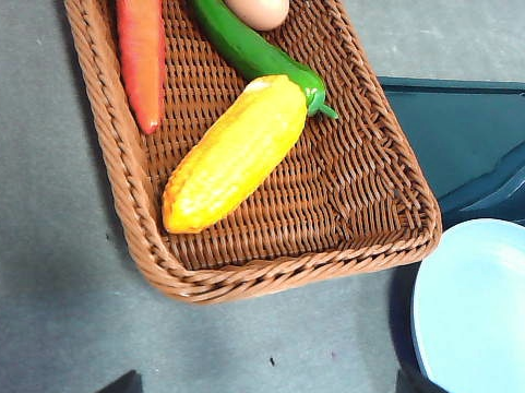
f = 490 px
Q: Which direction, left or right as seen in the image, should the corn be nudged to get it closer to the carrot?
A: left
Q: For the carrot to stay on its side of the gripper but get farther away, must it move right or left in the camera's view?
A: left
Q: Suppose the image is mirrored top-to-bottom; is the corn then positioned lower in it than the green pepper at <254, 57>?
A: no
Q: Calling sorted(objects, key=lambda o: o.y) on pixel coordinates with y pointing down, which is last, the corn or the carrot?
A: the corn
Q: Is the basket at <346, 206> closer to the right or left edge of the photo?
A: right
